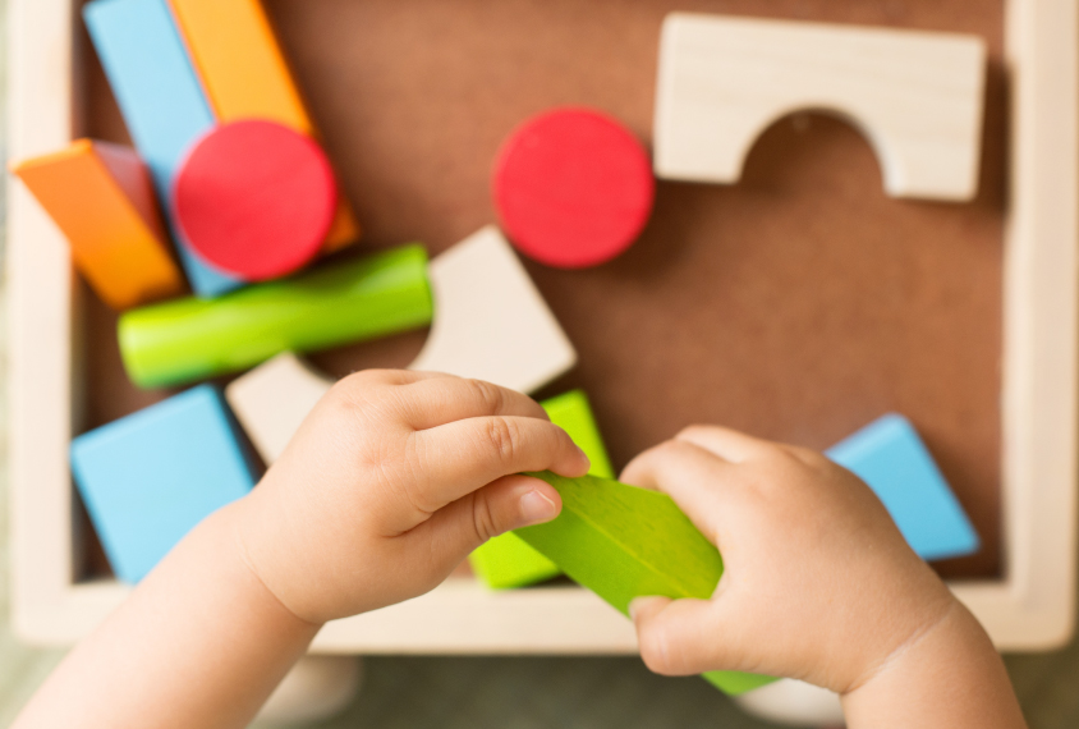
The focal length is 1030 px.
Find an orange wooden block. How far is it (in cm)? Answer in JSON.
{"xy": [106, 220], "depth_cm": 18.3}
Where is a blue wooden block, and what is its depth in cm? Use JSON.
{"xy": [159, 477], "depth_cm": 19.6}
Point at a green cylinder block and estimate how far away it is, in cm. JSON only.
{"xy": [278, 319], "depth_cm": 19.5}
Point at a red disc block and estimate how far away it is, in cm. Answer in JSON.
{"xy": [573, 188], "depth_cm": 19.3}
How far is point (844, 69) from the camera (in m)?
0.193
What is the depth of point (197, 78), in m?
0.193
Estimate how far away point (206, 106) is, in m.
0.193
